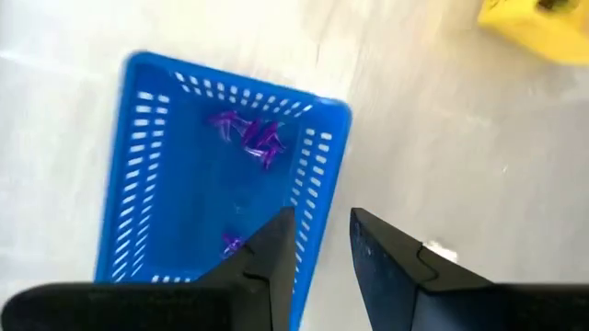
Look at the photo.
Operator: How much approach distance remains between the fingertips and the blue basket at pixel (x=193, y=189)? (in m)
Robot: The blue basket at pixel (x=193, y=189) is 0.090 m ahead.
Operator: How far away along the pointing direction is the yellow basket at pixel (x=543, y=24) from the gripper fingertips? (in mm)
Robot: Around 105 mm forward.
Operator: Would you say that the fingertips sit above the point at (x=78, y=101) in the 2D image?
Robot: No.
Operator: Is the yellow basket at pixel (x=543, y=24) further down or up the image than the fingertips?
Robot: In the image, the yellow basket at pixel (x=543, y=24) appears further up.
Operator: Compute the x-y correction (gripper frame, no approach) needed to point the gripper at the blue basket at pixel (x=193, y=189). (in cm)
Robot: To center the blue basket at pixel (x=193, y=189) on the tool axis, the gripper moves 8.1 cm left and 2.8 cm down.
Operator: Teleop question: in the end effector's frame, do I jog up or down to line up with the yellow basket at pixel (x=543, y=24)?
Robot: In the gripper's frame, the vertical direction toward the yellow basket at pixel (x=543, y=24) is up.
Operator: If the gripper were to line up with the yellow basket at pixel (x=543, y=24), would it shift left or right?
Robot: From what I can see, right.
